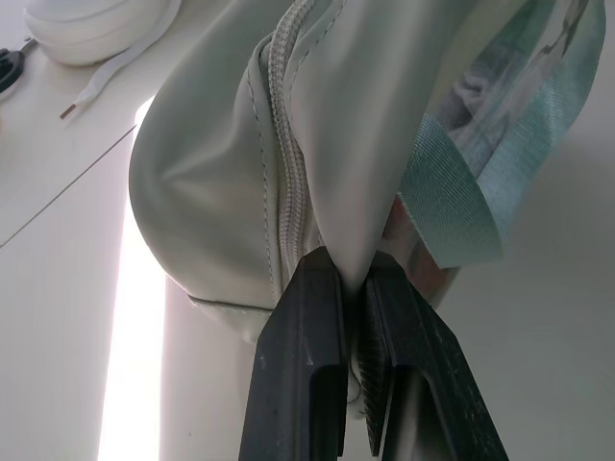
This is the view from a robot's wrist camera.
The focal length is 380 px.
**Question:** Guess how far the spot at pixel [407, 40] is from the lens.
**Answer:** 8 centimetres

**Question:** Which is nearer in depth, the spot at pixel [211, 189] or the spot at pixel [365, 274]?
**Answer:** The spot at pixel [365, 274]

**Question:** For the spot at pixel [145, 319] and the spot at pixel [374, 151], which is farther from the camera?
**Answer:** The spot at pixel [145, 319]

